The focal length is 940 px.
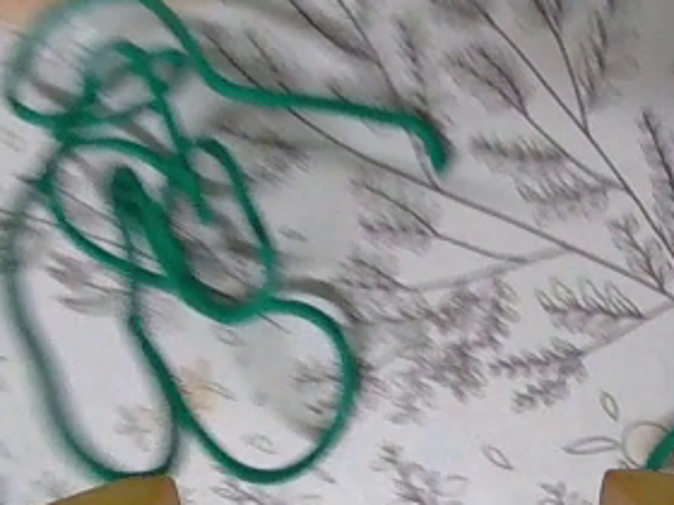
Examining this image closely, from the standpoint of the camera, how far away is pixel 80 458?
22.3 cm

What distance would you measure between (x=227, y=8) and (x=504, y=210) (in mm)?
70

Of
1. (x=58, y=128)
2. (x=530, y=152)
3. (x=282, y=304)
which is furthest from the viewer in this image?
(x=58, y=128)

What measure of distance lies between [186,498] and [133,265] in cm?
5.2

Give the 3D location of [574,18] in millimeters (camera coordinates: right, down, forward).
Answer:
(41, -41, 159)

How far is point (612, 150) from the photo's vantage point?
0.523 feet

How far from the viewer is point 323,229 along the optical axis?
0.611 ft

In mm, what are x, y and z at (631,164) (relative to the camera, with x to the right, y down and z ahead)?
(51, -15, 158)

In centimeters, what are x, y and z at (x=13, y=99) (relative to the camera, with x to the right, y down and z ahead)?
(-7.4, -3.5, 21.7)

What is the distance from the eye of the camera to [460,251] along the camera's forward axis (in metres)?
0.175

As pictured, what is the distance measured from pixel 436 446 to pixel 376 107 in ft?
0.215

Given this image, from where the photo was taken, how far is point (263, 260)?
0.193 meters

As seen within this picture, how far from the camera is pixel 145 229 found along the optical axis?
204 mm

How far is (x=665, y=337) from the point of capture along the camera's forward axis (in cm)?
16.0

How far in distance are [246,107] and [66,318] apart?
0.068m

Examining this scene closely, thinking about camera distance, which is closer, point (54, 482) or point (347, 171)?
point (347, 171)

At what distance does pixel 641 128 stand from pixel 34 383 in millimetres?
150

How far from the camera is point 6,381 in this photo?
0.755 feet

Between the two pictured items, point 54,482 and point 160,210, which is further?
point 54,482

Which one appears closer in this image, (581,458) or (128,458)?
(581,458)

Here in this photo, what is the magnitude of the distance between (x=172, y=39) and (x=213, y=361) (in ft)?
0.224

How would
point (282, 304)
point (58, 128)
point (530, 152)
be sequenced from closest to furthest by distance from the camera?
1. point (530, 152)
2. point (282, 304)
3. point (58, 128)

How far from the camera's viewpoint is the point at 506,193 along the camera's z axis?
0.169 metres
